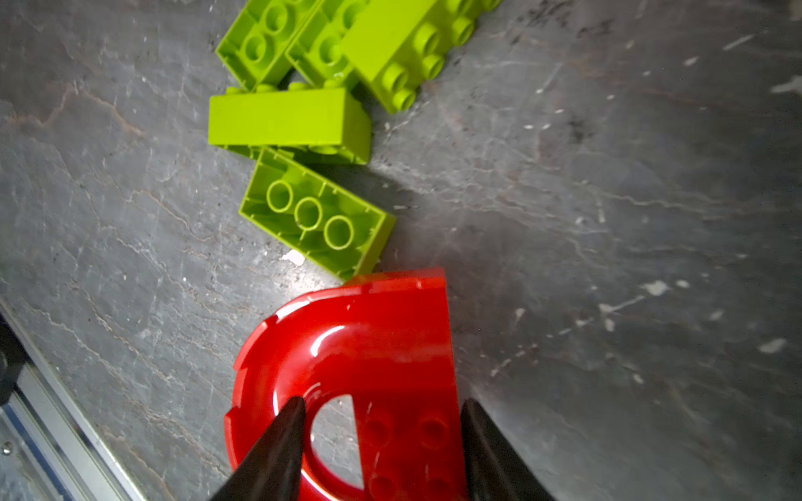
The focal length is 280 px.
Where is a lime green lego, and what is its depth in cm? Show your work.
Position in the image: (315, 216)
Opposite edges: (294, 249), (332, 183)
Apparent size = sqrt((332 - 294)^2 + (249 - 183)^2) = 76 px
Actual size: about 3.2 cm
Distance = focal length * actual size / apparent size = 280 * 3.2 / 76 = 11.8 cm
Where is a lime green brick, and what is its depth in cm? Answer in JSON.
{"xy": [315, 122], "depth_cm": 10.6}
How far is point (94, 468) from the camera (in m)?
0.20
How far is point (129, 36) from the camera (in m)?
0.17
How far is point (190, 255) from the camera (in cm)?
16.8
